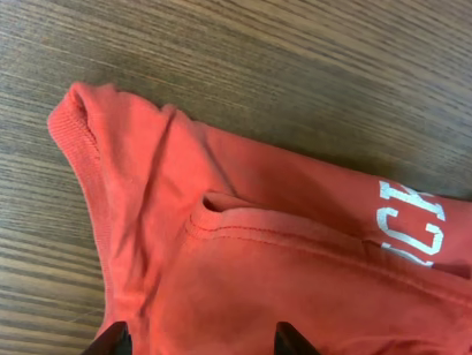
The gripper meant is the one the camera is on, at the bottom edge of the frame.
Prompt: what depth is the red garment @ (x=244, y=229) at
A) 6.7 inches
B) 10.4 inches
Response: A

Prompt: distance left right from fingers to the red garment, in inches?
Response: Right by 0.7 inches

